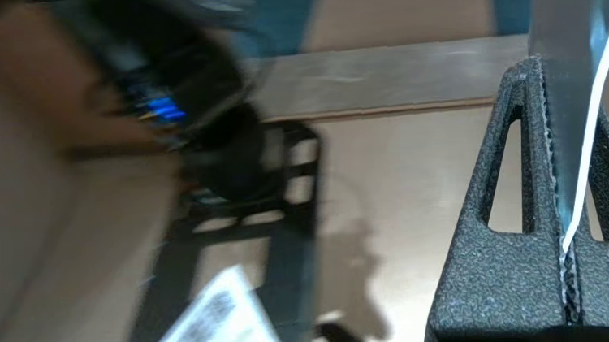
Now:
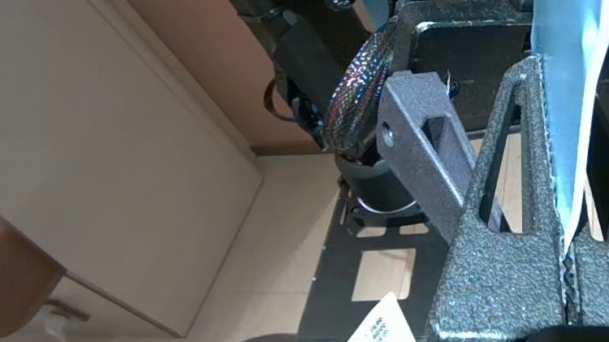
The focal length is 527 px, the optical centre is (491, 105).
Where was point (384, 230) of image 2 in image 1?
[232, 220]
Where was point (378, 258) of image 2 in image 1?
[225, 251]
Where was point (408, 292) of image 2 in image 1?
[262, 282]
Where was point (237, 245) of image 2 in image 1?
[47, 264]
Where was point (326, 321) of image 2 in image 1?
[163, 322]
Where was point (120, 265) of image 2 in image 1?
out of view
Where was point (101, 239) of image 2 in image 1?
out of view
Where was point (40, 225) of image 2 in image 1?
out of view
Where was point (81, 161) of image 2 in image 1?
out of view
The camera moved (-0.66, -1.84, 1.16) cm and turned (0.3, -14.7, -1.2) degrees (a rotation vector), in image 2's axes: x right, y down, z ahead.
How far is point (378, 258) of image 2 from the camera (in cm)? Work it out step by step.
Match in image 1: (225, 251)
Lens distortion: small
Corrected for the turn = (225, 251) rotated by (-0.3, 14.7, 1.2) degrees = (375, 237)
Parallax in y = 237 − 258 = -21 px
Pixels from centre = 237 − 105 = 132 px
Depth = (focal length × move down − pixels from centre × move ahead) ÷ parallax = (527 × (-1.84) − 132 × 1.16) ÷ (-21) = (-969.68 − 153.12) ÷ (-21) = -1122.8 ÷ (-21) = 53.5 cm
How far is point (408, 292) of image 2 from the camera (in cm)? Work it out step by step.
Match in image 1: (262, 282)
Lens distortion: small
Corrected for the turn = (262, 282) rotated by (-0.3, 14.7, 1.2) degrees = (406, 269)
Parallax in y = 269 − 292 = -23 px
Pixels from centre = 269 − 105 = 164 px
Depth = (focal length × move down − pixels from centre × move ahead) ÷ parallax = (527 × (-1.84) − 164 × 1.16) ÷ (-23) = (-969.68 − 190.24) ÷ (-23) = -1159.92 ÷ (-23) = 50.4 cm
